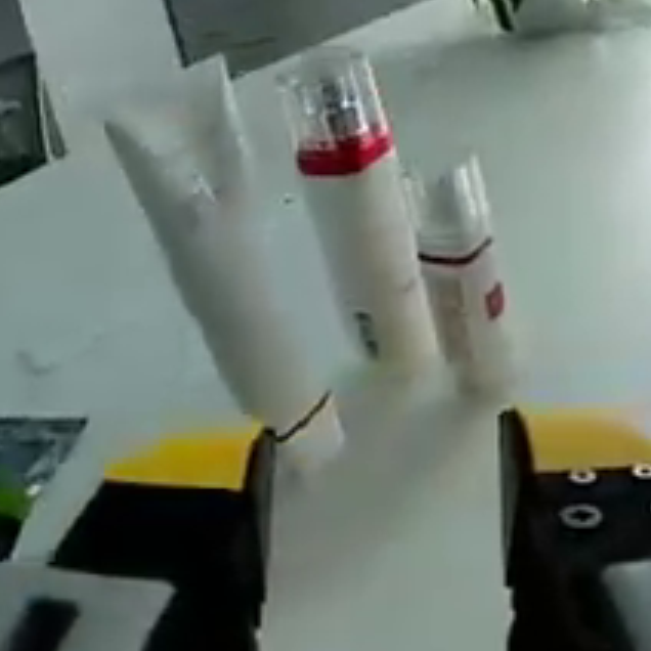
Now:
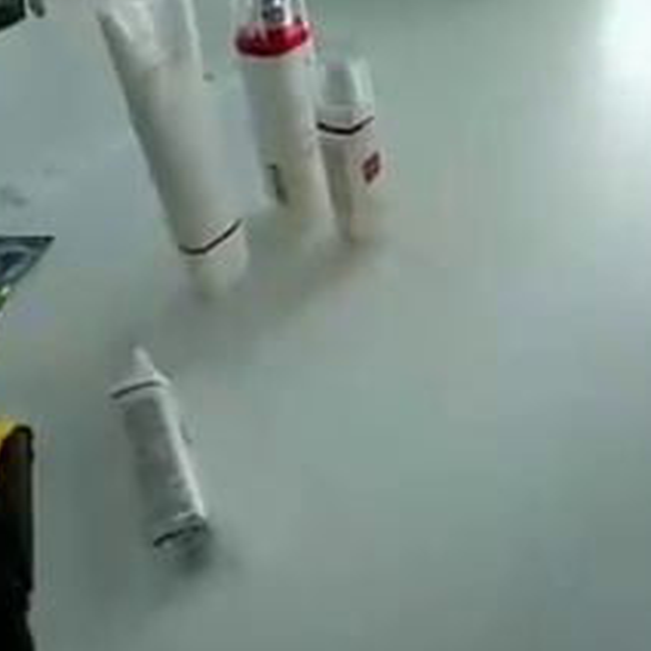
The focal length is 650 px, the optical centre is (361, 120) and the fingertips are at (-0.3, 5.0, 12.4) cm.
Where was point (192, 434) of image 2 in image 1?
out of view
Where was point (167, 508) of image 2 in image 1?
out of view
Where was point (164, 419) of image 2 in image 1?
out of view
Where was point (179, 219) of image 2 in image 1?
[248, 393]
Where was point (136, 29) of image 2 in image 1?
[161, 142]
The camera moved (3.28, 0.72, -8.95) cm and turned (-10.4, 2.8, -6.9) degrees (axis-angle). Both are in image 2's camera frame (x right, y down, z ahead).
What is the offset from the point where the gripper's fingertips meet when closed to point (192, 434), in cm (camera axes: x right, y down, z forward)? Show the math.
Match in image 1: out of view, so can't triangulate
Depth: about 27.8 cm
Right of the camera: about -8.1 cm
Down from the camera: about 15.0 cm
Offset = (right, down, depth) - fingertips = (-8.1, 15.0, 27.8) - (-0.3, 5.0, 12.4) = (-7.8, 10.0, 15.4) cm
Between the fingers? no
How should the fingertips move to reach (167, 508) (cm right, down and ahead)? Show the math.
Match in image 1: out of view, so can't triangulate
Depth: about 21.8 cm
Right of the camera: about -7.8 cm
Down from the camera: about 15.5 cm
Offset = (right, down, depth) - fingertips = (-7.8, 15.5, 21.8) - (-0.3, 5.0, 12.4) = (-7.5, 10.5, 9.4) cm
Between the fingers? no
